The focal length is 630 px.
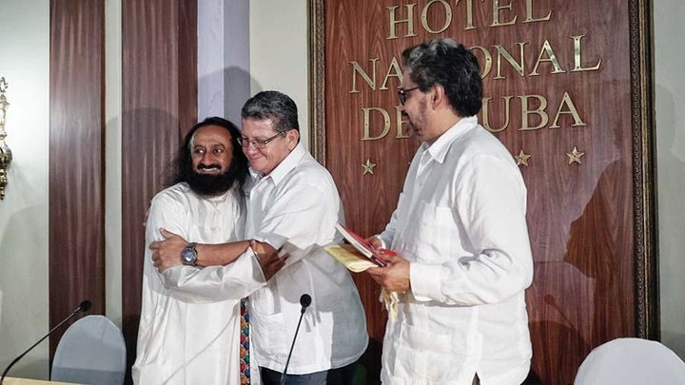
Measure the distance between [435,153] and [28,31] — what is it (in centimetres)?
296

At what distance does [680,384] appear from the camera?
2.01m

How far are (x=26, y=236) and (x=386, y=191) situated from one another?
83.7 inches

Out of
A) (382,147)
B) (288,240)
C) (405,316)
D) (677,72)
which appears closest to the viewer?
(405,316)

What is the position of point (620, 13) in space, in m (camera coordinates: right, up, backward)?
(1.21, 0.78, -2.75)

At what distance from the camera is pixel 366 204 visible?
3.21m

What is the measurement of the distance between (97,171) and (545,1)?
94.6 inches

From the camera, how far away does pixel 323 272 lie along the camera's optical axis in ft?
7.41

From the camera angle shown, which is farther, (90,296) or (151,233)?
(90,296)

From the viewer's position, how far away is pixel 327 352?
7.14ft

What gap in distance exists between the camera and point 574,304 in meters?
2.83

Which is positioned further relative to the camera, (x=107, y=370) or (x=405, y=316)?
(x=107, y=370)

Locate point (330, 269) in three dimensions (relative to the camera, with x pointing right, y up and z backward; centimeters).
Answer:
(-4, -28, -228)

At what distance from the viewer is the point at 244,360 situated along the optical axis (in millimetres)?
2436

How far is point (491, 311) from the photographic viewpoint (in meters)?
1.66

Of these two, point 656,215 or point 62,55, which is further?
point 62,55

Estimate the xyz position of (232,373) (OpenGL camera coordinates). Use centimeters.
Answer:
(-41, -68, -238)

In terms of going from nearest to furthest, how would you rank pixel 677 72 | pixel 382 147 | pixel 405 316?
1. pixel 405 316
2. pixel 677 72
3. pixel 382 147

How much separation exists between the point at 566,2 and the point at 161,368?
231 cm

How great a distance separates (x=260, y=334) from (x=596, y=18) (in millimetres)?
1983

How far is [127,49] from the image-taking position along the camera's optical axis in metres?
3.35

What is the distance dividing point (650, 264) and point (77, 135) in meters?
2.91

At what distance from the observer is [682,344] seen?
8.66 feet
